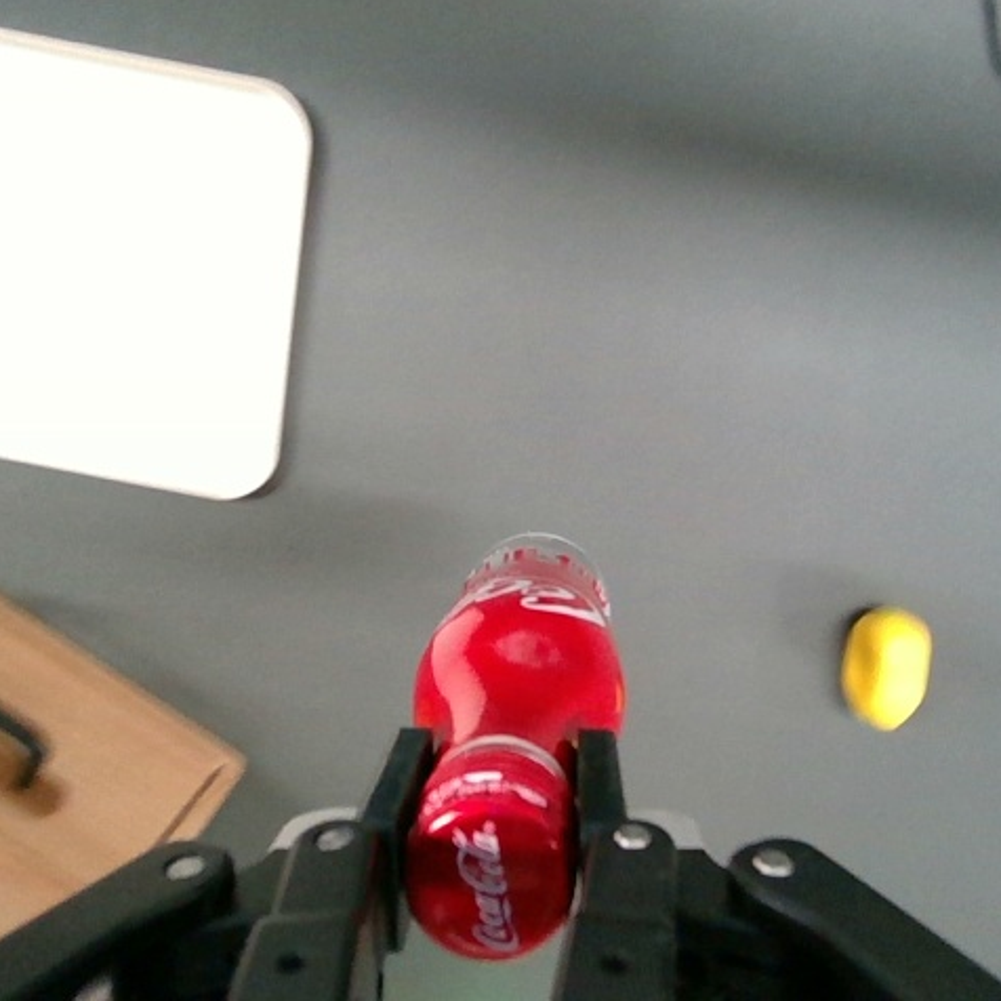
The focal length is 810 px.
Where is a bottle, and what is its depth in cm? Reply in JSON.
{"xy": [518, 673], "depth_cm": 16.8}
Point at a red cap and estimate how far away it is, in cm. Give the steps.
Position in the image: (488, 873)
Endpoints: (489, 739), (489, 957)
Size in the image = 957 − 739 = 218 px
Physical size ≈ 3.4 cm
Depth = focal length × physical size / size in the image = 810 × 3.4 / 218 = 12.6 cm
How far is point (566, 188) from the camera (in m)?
0.501
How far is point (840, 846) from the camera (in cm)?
61.4
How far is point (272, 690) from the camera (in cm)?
58.7
